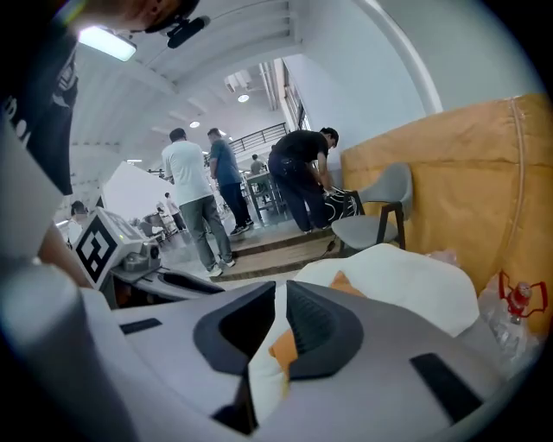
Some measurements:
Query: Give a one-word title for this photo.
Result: Gripper
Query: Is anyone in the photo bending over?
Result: Yes, a person in a dark top is bending over.
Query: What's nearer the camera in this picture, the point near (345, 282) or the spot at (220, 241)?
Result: The point near (345, 282)
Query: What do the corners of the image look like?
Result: The corners are dark, as is common with a wide fisheye lens.
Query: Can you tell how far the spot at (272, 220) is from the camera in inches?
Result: 85.5 inches
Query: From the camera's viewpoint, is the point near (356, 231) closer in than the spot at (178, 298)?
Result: No
